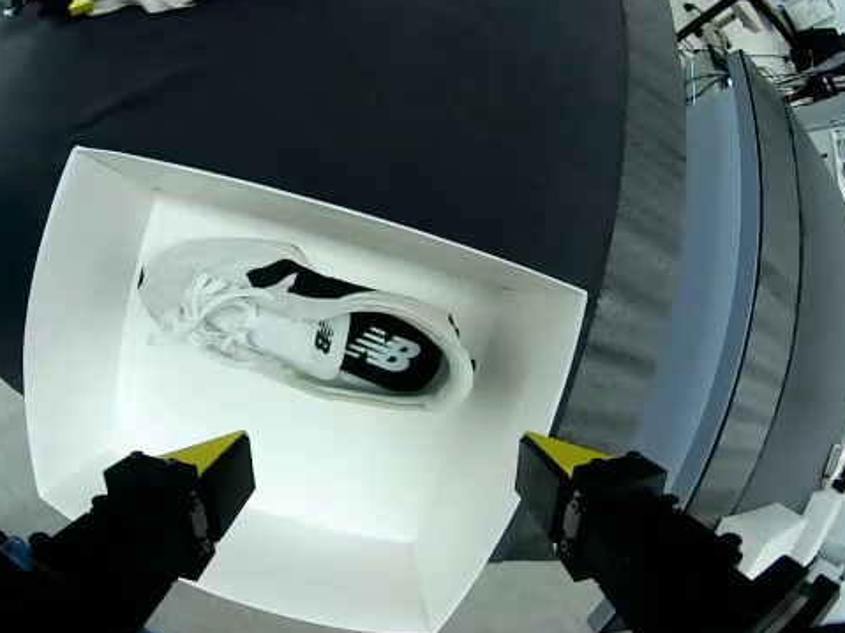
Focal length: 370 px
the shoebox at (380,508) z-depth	349mm.
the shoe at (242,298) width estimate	85mm.
